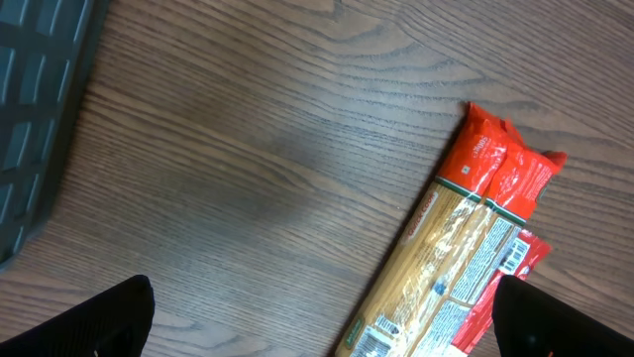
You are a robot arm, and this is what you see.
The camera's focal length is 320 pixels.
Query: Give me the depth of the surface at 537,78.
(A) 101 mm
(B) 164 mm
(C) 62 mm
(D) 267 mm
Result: D
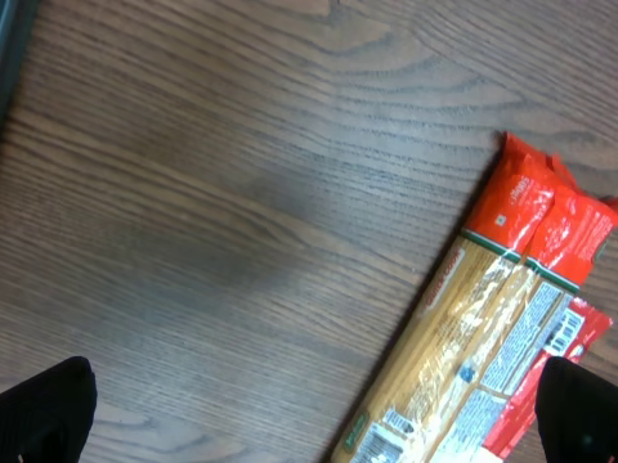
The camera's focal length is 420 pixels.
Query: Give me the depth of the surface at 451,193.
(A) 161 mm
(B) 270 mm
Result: B
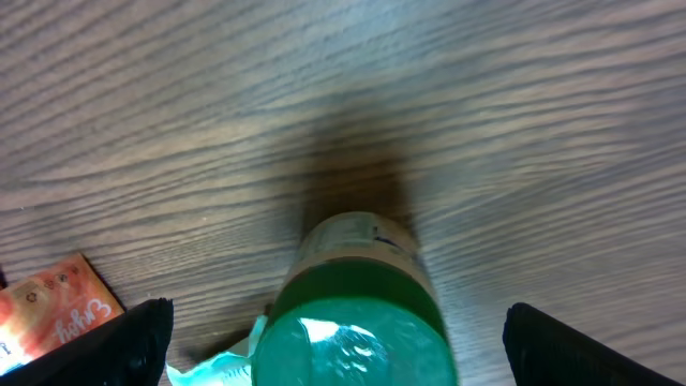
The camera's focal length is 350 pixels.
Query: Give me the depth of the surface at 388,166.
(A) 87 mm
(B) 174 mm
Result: B
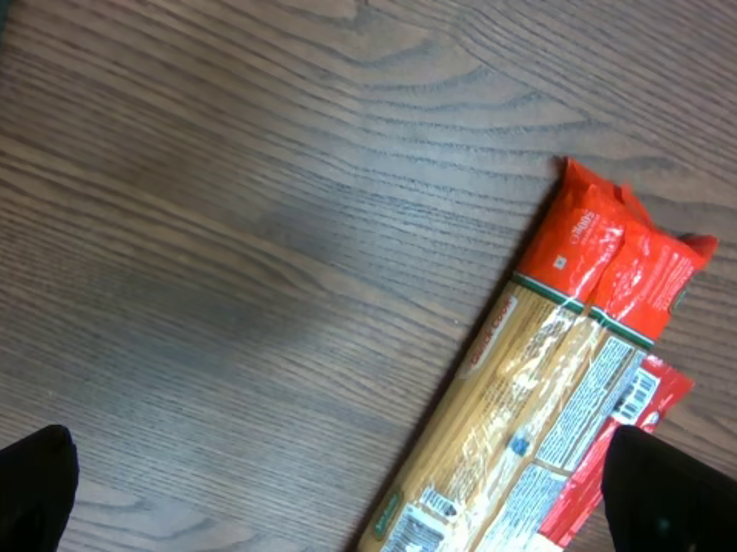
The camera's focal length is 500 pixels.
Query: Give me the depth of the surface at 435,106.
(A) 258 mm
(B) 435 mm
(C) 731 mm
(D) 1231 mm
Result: A
